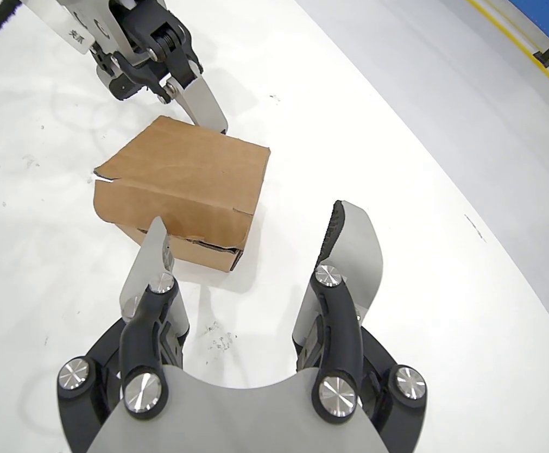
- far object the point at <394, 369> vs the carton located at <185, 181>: carton located at <185, 181>
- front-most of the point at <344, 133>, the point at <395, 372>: point at <395, 372>
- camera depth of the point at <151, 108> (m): 0.267
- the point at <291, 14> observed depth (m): 0.365
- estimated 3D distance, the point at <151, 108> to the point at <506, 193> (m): 1.606
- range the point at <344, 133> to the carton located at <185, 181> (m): 0.244
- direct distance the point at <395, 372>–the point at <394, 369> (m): 0.001
